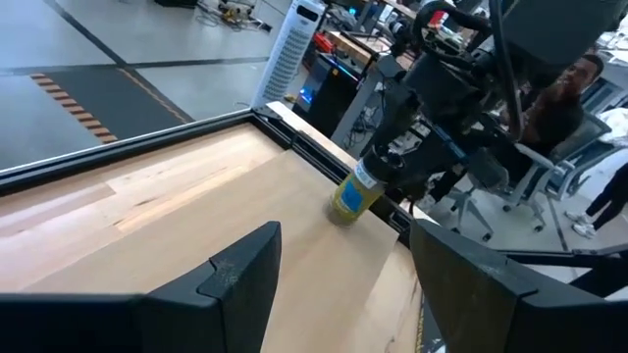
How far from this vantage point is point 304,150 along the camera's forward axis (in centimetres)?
76.8

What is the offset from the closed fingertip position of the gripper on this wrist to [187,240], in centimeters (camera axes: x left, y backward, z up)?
(12.3, -16.9, -3.5)

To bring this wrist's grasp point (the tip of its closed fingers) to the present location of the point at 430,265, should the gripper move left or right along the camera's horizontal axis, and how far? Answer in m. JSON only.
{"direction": "right", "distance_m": 0.023}

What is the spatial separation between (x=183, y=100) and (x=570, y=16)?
2.193m

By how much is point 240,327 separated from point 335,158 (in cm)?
73.8

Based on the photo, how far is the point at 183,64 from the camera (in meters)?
2.453

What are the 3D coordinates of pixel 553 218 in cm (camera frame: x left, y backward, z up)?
(-285.7, -377.8, -46.4)

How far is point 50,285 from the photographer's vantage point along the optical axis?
208mm

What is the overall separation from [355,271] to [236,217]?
0.458ft

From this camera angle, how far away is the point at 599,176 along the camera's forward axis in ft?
11.384

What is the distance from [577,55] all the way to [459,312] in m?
0.220

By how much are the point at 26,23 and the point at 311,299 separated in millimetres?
2633

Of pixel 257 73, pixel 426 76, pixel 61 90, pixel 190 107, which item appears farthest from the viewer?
pixel 257 73

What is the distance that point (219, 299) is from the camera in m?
0.058

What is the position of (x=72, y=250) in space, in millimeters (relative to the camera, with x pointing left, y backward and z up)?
(286, -368, -83)

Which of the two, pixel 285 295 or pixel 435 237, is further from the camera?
pixel 285 295

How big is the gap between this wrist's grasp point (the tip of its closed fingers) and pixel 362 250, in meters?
0.277

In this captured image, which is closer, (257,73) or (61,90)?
(61,90)

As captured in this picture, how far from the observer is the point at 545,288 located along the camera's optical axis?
2.38 inches

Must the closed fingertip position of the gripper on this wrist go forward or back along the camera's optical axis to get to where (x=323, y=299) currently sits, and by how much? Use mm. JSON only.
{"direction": "forward", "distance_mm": 189}

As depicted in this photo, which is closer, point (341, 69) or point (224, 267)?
point (224, 267)

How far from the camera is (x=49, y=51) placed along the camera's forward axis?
1.826m

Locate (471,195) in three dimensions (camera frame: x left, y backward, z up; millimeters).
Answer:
(-1542, -3142, -159)

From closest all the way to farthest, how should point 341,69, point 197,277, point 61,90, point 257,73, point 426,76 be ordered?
point 197,277 → point 426,76 → point 61,90 → point 341,69 → point 257,73

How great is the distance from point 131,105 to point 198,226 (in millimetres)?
1848

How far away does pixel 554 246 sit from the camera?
3.219 m

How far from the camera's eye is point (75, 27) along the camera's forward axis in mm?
2138
